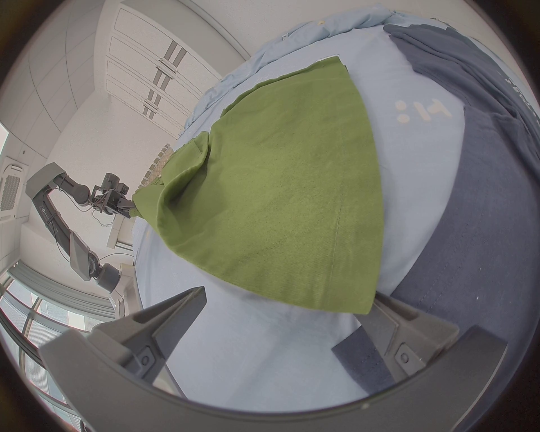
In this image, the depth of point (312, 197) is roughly 3.6 inches.
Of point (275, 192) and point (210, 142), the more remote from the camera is point (210, 142).
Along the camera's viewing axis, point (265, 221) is 4.0 inches out.
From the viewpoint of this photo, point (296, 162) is 4.3 inches away.
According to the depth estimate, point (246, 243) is 4.0 inches from the camera.
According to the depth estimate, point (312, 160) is 4.0 inches from the camera.
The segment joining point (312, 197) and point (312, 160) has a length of 1.3 inches.
